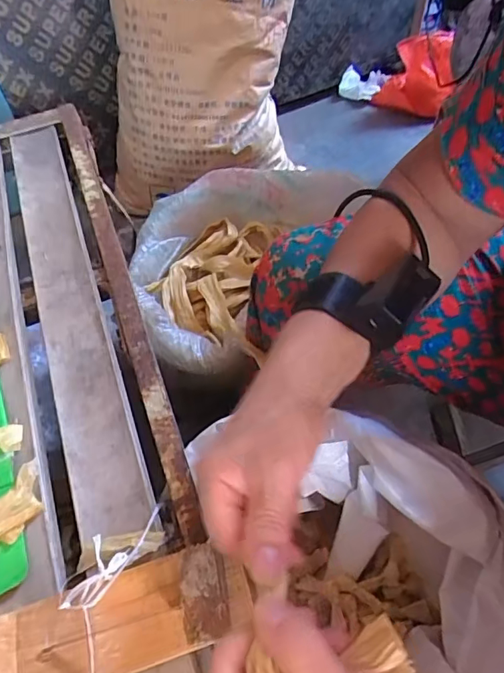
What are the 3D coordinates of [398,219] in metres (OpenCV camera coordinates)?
(0.107, -0.086, 0.362)

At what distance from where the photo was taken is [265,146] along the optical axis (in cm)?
105.7

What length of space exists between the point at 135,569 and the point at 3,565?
0.10m

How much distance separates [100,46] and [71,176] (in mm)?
607

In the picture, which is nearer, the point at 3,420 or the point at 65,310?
the point at 3,420

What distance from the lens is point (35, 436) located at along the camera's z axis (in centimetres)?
41.2

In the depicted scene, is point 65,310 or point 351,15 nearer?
point 65,310

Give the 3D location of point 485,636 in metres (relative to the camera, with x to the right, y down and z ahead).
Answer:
(0.200, 0.257, 0.426)

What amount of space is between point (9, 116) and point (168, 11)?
478 mm

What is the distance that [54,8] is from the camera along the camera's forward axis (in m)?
1.05

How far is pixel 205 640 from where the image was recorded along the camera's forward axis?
1.014 feet

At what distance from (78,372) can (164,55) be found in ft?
2.23

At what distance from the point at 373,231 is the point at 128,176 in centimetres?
86.4

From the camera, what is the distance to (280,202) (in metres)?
0.72

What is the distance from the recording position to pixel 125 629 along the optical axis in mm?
318

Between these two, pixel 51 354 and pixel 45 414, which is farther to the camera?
pixel 45 414

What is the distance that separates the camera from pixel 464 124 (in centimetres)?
32.1

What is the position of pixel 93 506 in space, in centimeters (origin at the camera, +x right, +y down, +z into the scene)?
(-12.2, 13.1, 38.3)

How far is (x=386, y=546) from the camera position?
22.94 inches

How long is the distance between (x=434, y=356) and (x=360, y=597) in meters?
0.29

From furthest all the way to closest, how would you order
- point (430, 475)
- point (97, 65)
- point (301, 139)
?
point (301, 139), point (97, 65), point (430, 475)

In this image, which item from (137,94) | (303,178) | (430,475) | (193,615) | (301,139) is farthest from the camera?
(301,139)

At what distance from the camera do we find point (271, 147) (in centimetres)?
107.3
